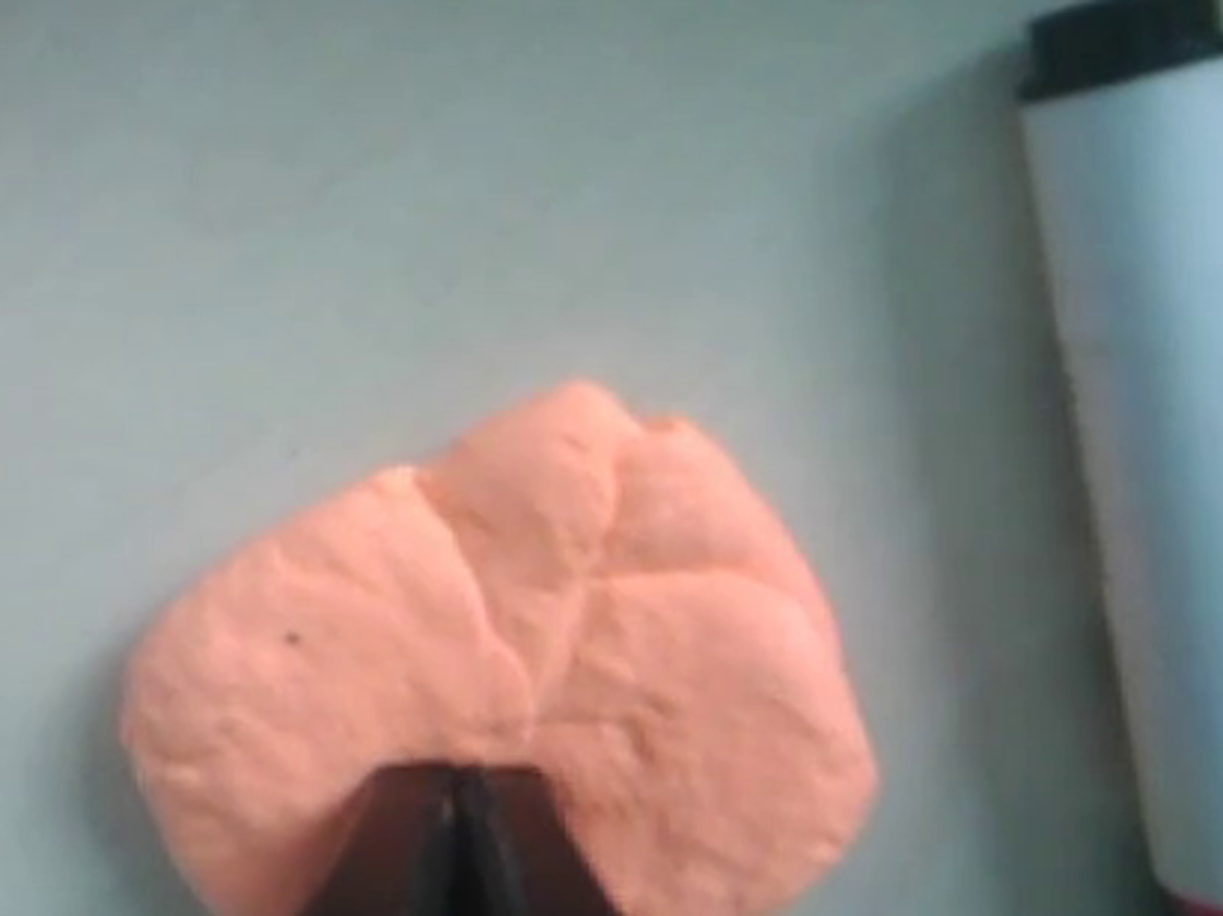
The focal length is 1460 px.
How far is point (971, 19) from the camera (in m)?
0.120
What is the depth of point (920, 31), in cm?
12.0
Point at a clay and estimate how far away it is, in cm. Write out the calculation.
Position in the image: (575, 599)
Edge pixels: (194, 885), (817, 582)
Span in the image = √((817 − 194)² + (885 − 582)²) = 693 px
True span ≈ 6.1 cm
Depth = focal length × true span / span in the image = 1460 × 6.1 / 693 = 12.9 cm
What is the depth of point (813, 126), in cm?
12.3
